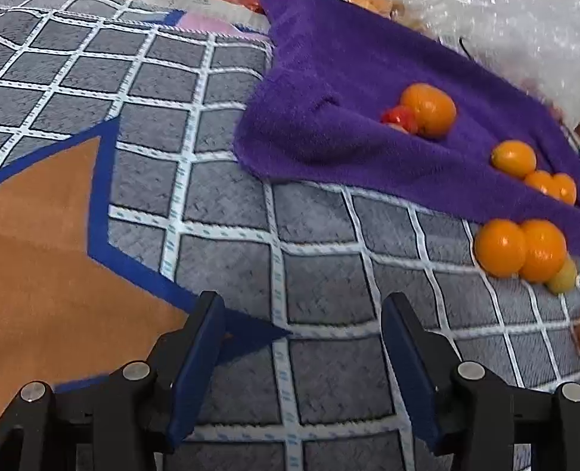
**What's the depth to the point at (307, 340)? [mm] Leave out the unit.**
127

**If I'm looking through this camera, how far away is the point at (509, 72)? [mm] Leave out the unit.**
357

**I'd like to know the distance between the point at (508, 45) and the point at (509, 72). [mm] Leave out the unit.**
41

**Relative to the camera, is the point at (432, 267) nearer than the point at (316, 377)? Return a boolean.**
false

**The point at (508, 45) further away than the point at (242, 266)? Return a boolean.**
true

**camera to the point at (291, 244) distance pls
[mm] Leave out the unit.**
152

